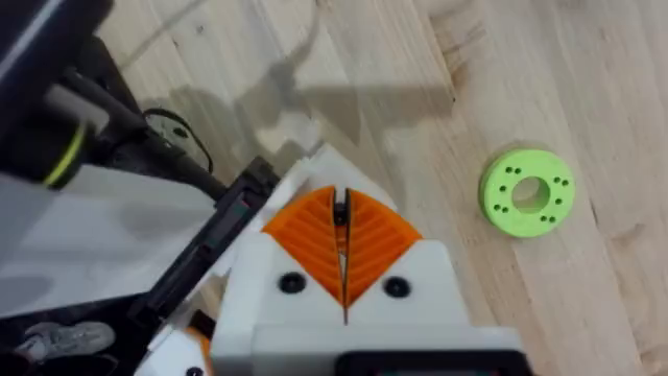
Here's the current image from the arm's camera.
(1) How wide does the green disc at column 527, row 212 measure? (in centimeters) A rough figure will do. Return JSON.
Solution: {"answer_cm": 9}
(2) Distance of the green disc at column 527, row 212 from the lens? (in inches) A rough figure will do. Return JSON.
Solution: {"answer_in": 15}
